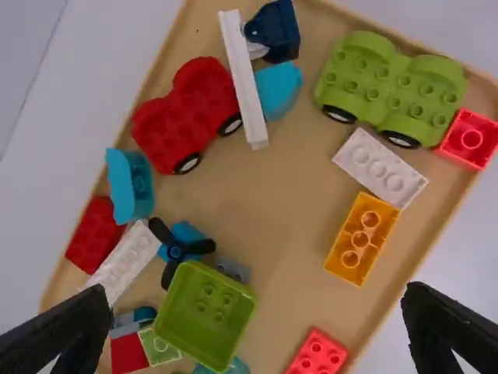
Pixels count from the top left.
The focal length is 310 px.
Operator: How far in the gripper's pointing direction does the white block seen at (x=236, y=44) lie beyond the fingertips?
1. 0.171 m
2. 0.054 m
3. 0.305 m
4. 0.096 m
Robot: 1
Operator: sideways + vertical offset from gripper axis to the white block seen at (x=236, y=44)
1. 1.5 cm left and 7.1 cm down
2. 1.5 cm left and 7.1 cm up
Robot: 2
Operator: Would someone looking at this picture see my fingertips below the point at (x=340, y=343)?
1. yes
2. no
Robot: 2
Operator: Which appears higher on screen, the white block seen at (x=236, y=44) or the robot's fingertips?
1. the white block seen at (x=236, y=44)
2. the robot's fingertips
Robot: 1
